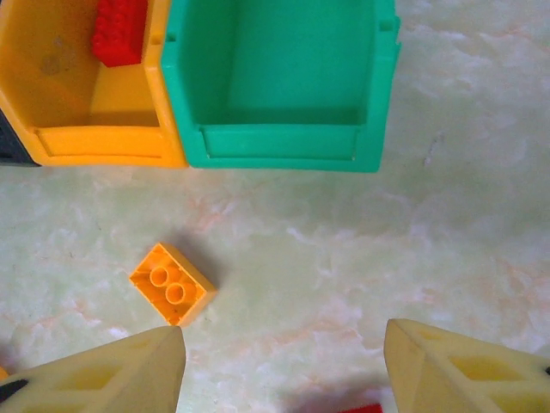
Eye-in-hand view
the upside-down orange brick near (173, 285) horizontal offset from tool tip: left 6.8 cm
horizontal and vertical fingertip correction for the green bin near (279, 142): left 0.1 cm / up 2.4 cm
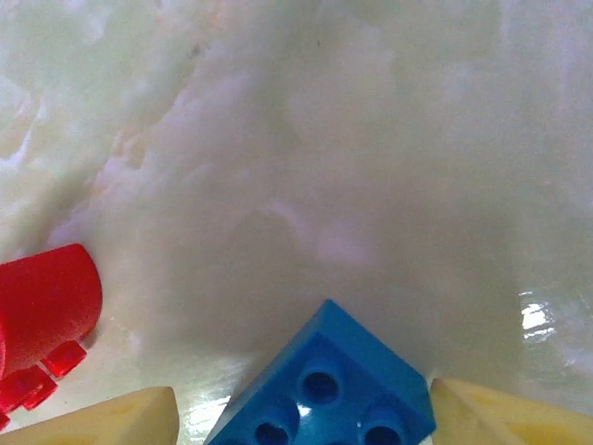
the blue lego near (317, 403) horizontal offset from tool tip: right 0.3 cm
